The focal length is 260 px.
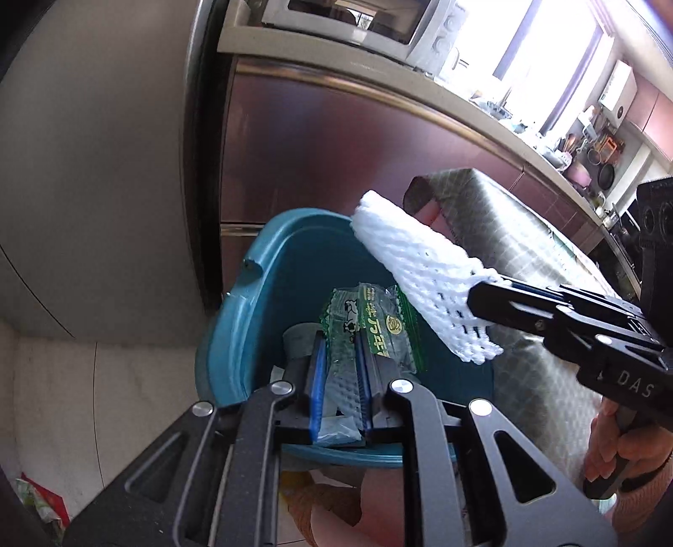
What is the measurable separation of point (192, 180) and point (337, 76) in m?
0.27

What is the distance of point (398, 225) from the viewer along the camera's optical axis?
14.2 cm

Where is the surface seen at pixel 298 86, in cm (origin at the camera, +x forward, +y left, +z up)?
(31.3, 6.3, 27.9)

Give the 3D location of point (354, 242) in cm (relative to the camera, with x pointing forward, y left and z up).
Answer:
(25.6, -1.4, 2.9)

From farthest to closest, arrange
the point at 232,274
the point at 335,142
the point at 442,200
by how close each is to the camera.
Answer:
the point at 232,274 → the point at 335,142 → the point at 442,200

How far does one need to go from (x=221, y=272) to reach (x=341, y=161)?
0.39 metres

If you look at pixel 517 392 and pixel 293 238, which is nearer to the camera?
pixel 517 392

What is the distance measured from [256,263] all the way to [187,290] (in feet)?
1.30

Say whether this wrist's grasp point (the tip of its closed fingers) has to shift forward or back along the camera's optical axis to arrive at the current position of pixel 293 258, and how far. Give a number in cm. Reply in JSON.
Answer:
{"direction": "forward", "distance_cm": 11.6}

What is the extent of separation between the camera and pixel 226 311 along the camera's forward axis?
0.15 meters

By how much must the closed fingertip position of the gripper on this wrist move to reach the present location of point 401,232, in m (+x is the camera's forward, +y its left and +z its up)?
(0.011, -0.034, 0.057)

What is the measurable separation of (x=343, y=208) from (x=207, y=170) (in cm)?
29.4

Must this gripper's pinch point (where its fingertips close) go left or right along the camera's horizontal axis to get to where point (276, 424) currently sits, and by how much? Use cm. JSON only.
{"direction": "left", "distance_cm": 1.8}

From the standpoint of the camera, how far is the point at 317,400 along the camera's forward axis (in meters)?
0.07

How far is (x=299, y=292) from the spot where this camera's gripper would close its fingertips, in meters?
0.16

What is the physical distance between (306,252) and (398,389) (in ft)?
0.63

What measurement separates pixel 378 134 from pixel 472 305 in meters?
0.40

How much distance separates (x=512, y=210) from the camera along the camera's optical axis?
0.30 metres

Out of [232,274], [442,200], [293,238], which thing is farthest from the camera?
[232,274]

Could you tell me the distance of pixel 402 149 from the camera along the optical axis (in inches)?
17.86

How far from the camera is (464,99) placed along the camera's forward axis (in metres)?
0.38

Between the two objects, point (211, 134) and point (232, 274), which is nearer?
point (211, 134)

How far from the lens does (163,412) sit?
0.52 m

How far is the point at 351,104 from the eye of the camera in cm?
35.8

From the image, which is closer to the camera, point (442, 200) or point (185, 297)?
point (442, 200)

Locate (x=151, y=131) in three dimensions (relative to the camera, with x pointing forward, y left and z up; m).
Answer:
(0.221, 0.235, 0.174)

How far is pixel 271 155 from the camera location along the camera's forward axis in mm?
409
